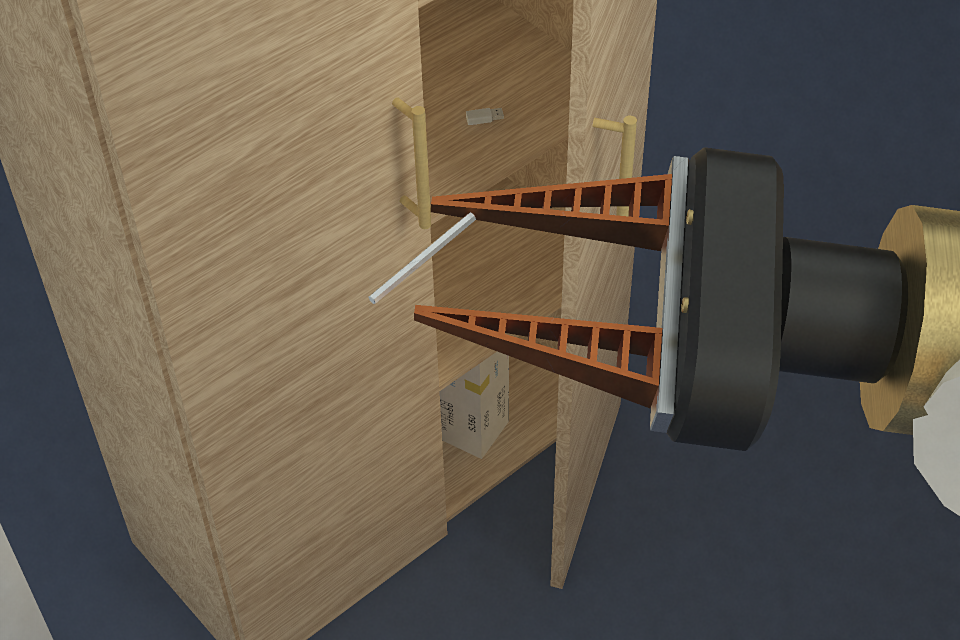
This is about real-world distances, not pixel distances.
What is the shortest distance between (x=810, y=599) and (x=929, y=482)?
1.29 m

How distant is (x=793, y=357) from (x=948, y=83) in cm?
196.2

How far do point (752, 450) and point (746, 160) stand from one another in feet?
4.64

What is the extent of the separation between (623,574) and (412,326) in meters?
0.47

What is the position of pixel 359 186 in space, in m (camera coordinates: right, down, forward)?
(-0.103, -0.114, 1.316)

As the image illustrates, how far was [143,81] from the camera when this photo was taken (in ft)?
3.54

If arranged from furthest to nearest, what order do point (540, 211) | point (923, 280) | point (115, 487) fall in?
1. point (115, 487)
2. point (540, 211)
3. point (923, 280)

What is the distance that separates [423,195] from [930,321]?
34.35 inches

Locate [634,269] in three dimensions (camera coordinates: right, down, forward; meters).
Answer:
(0.210, -0.069, 2.096)

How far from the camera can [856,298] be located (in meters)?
0.50

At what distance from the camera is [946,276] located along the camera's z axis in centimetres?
48.5

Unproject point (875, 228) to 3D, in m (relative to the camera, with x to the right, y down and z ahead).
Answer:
(0.550, -0.127, 2.140)

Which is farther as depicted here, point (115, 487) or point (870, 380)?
point (115, 487)

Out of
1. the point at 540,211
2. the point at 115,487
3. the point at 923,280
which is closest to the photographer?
the point at 923,280

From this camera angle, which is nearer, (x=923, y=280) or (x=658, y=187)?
(x=923, y=280)

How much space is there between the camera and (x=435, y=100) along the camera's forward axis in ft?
5.10

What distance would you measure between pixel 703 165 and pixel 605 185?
3.5cm

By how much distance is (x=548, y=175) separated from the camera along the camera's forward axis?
176.7cm

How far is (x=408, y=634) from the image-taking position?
173.9 cm

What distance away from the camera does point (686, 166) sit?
1.763 ft

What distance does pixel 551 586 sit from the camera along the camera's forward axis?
5.829 ft

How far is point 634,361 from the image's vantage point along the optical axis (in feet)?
6.53
